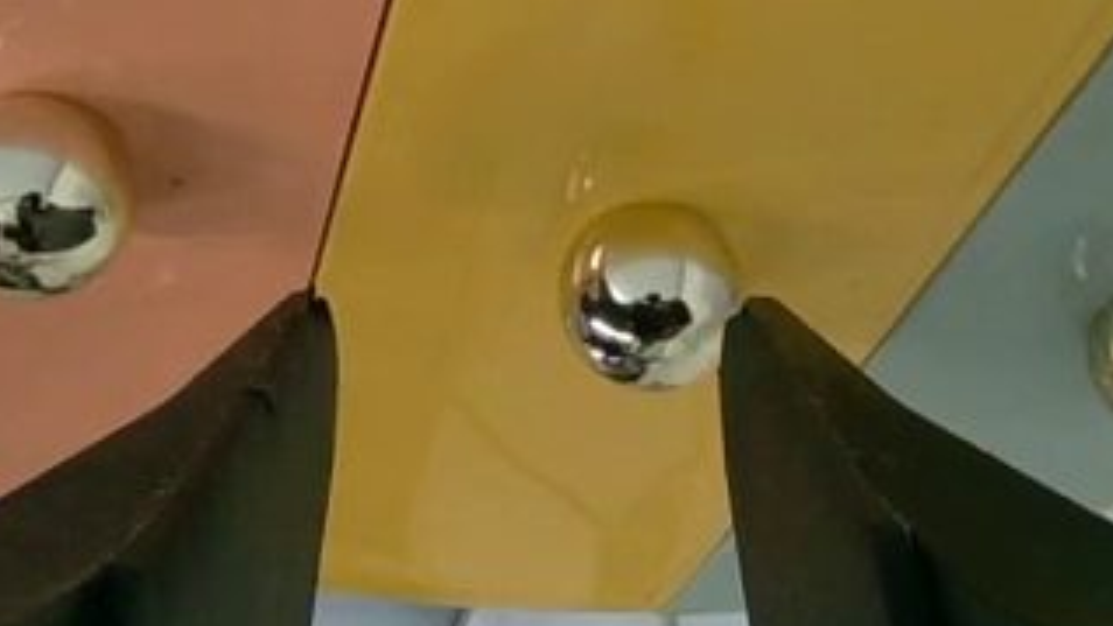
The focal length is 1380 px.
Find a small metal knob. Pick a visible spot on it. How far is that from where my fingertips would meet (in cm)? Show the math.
Where the fingertips would meet: at (528, 322), depth ≈ 14.9 cm
Small metal knob: at (649, 271), depth ≈ 16.3 cm
Ahead = object depth − fingertip depth = 16.3 − 14.9 = 1.4 cm
Right of the fingertips ≈ 1.4 cm
Down from the fingertips ≈ -0.4 cm
Straight-line distance = √(ahead² + right² + down²) = √(1.4² + 1.4² + (-0.4)²) = 2.0 cm
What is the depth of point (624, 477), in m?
0.21
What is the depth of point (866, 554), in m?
0.08
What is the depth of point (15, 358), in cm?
18.7
